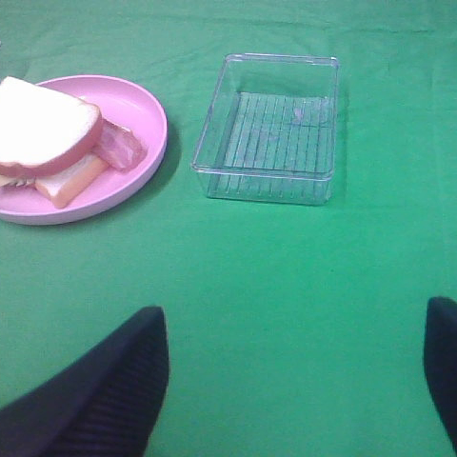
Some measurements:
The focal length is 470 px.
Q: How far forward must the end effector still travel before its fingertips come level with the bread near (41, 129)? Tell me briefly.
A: 34.9 cm ahead.
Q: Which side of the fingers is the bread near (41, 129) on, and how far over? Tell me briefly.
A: Just about 22.5 cm to the left.
